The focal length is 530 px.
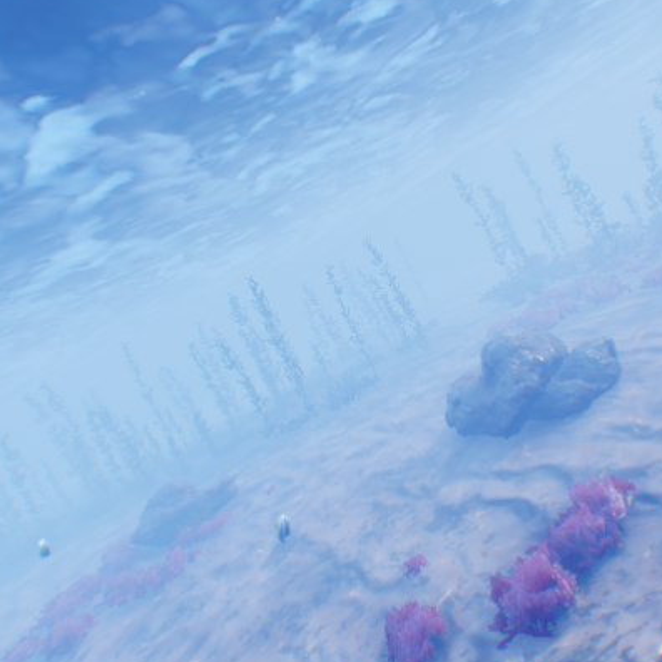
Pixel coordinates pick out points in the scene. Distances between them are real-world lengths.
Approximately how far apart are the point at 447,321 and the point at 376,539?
2596 centimetres

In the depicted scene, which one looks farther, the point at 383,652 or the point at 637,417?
the point at 637,417

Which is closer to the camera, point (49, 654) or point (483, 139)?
point (49, 654)

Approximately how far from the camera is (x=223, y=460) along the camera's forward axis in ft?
102

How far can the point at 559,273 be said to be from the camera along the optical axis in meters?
32.9

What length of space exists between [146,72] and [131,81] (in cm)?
44

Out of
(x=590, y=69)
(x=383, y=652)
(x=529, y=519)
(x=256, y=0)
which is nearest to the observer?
(x=383, y=652)

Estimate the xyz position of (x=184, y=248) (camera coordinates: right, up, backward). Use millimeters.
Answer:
(-9640, 5757, -37264)

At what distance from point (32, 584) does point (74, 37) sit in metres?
24.4

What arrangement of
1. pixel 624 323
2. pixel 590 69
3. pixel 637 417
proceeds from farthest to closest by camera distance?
pixel 590 69
pixel 624 323
pixel 637 417

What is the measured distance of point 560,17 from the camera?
81.5ft

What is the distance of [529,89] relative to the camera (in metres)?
39.3

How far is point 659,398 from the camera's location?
11559 mm

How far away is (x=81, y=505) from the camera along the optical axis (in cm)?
3835

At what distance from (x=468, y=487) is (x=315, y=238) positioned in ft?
196

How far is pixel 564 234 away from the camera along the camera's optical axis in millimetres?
51527

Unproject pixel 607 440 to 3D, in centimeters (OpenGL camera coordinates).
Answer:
(605, -235, -1118)

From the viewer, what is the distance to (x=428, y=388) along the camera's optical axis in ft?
75.6

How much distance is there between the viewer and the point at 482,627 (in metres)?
8.33

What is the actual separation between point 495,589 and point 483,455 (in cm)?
557

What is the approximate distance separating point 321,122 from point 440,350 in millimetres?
13478

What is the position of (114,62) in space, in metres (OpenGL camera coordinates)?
(-4.96, 6.30, -12.72)
